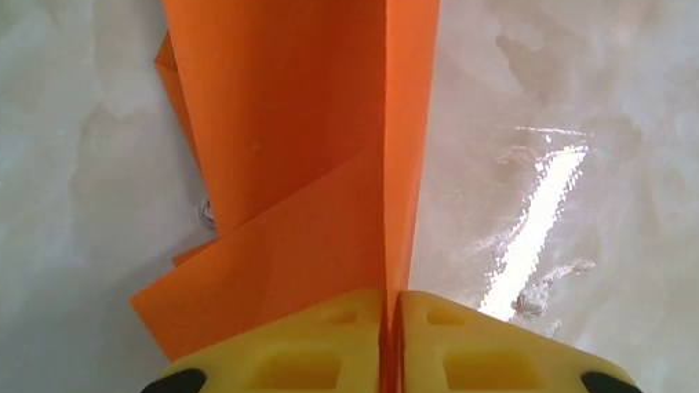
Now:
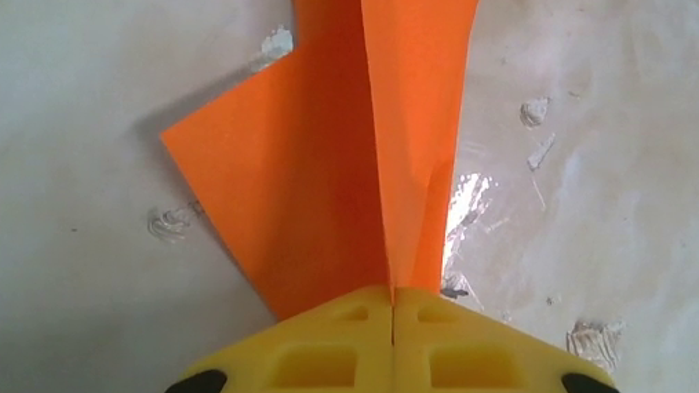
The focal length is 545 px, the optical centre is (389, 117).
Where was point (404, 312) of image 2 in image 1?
on the gripper
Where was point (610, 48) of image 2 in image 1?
[621, 205]
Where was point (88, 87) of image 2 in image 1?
[74, 389]
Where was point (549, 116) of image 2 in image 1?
[551, 301]
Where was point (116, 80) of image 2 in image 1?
[99, 375]
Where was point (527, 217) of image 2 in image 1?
out of view
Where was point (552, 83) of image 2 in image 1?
[552, 263]
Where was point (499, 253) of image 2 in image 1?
out of view
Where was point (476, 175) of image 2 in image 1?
hidden
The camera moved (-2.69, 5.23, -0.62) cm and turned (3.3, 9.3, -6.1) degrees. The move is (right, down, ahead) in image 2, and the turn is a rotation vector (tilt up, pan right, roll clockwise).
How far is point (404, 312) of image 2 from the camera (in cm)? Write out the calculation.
Same point in image 1: it moves with the camera, so can't triangulate
Depth ≈ 8.1 cm
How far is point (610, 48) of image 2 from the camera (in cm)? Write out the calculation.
Same point in image 1: (621, 205)
Lens distortion: small
Without the rotation = (621, 205) rotated by (-3.3, -9.3, 6.1) degrees = (513, 251)
Disparity in y = 251 - 48 = 203 px
Pixels from centre = 251 - 117 = 134 px
Depth = (focal length · move down - pixels from centre · move ahead) / disparity = (545 · 5.23 - 134 · (-0.62)) / 203 = (2850.35 - (-83.08)) / 203 = 2933.43 / 203 = 14.5 cm
